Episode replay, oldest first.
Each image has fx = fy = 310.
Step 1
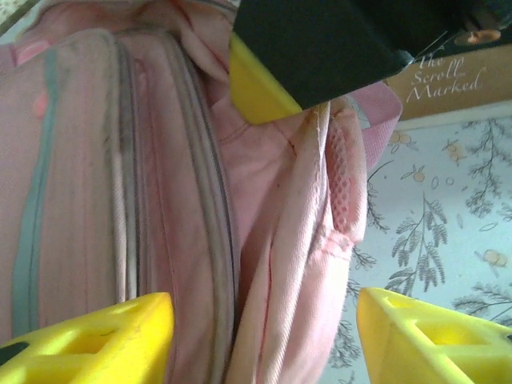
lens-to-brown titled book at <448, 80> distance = 26.6 centimeters.
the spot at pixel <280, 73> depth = 10.3 centimeters.
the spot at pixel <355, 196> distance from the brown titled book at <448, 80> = 20.9 centimeters.
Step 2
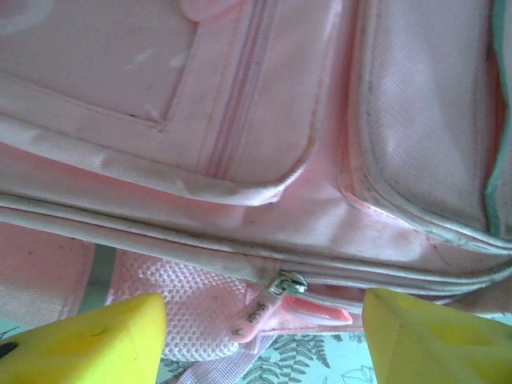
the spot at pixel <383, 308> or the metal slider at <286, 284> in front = The spot at pixel <383, 308>.
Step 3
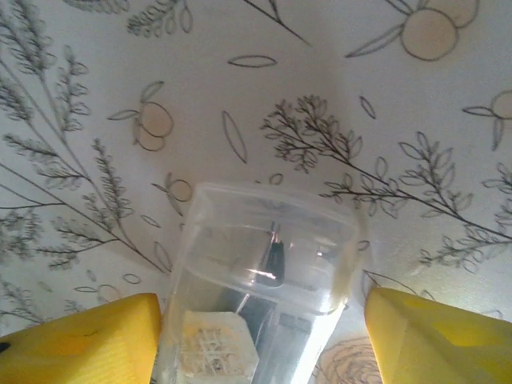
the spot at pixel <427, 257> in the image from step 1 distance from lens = 21.8 centimeters.
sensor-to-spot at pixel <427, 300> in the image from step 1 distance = 20.5 centimeters.
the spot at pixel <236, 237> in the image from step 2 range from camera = 13.3 centimeters.
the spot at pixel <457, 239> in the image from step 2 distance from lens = 14.5 centimeters.
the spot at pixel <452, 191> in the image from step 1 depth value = 23.7 centimeters.
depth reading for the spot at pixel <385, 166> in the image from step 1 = 25.4 centimeters.
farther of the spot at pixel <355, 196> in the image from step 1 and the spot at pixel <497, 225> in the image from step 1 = The spot at pixel <497, 225> in the image from step 1.
